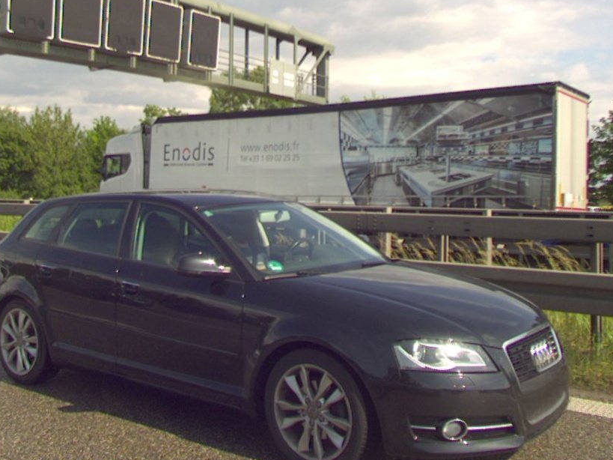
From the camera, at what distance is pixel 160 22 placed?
23487mm

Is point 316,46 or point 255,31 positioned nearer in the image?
point 255,31

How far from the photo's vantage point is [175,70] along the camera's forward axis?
968 inches

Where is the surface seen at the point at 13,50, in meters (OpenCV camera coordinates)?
(-8.02, -4.76, 19.37)

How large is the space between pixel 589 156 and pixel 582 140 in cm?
37

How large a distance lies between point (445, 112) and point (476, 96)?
2.93 ft

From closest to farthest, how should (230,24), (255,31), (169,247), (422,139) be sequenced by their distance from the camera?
(169,247) → (422,139) → (230,24) → (255,31)

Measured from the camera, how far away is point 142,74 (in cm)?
2379

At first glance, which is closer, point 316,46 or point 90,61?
point 90,61

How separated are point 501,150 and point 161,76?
11618 millimetres

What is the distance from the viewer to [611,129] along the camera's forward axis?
17305mm

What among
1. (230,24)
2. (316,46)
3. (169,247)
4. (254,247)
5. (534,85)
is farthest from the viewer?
(316,46)

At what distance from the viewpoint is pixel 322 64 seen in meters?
32.6

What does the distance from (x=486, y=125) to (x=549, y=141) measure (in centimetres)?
154

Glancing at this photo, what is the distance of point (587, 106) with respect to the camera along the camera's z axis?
17.6 meters

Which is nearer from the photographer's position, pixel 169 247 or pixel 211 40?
pixel 169 247

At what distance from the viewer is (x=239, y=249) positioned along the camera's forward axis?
232 inches

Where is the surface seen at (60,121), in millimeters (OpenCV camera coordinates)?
(-18099, -7661, 52692)

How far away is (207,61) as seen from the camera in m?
25.4

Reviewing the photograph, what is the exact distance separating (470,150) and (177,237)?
15359 mm

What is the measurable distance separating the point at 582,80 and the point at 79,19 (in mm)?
13101

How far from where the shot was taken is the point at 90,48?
69.3ft

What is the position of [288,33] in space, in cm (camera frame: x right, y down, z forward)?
(-76, -775, 2993)
